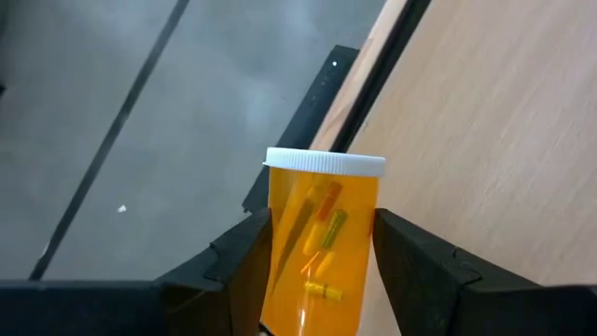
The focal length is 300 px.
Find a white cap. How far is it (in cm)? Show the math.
Position in the image: (339, 163)
Endpoints: (265, 157), (383, 168)
Apparent size = √((383 − 265)² + (168 − 157)²) = 119 px
True size ≈ 3.7 cm
Depth = focal length × true size / apparent size = 300 × 3.7 / 119 = 9.3 cm
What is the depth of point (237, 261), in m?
0.066
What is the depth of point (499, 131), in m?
0.147
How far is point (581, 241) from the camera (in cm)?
13.3
